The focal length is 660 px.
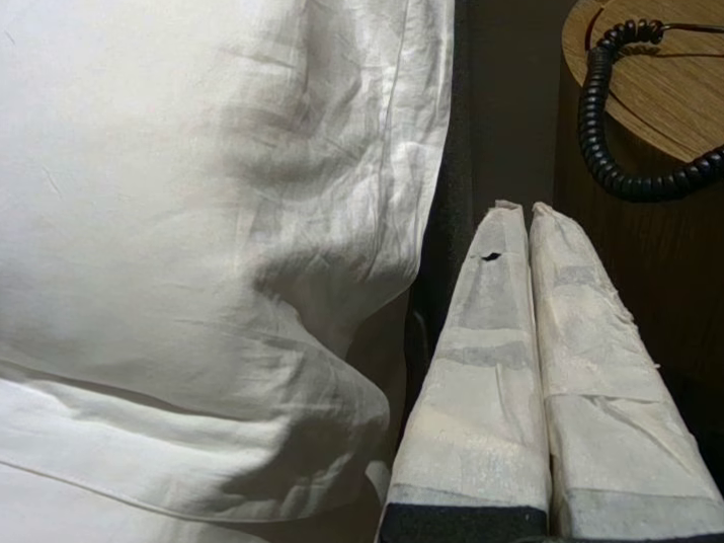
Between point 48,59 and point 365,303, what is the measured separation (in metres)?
0.186

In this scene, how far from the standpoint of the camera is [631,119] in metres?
0.364

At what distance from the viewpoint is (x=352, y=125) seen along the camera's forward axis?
384 mm

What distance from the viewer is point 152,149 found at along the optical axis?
0.292 m

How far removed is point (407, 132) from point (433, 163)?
2.5cm

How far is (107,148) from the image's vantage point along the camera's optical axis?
0.957 ft

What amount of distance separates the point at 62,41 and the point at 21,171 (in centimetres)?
7.1

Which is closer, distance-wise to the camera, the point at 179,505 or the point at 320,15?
the point at 179,505

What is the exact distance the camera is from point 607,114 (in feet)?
1.219

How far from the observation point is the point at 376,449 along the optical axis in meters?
0.360

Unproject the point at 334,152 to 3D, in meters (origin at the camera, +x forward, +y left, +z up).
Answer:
(0.362, 0.013, 0.064)

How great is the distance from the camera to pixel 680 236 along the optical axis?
1.160 feet

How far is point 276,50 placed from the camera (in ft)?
1.106

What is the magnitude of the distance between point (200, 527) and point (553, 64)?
645 mm

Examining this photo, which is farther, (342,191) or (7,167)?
(342,191)

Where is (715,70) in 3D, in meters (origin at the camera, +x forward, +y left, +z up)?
(0.404, -0.234, 0.134)

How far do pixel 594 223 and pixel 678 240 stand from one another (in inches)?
2.80

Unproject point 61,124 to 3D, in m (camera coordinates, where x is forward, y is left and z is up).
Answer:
(0.297, 0.124, 0.062)

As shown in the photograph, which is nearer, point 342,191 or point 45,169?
point 45,169

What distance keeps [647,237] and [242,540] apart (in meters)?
0.273

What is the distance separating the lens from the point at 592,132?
1.180 ft
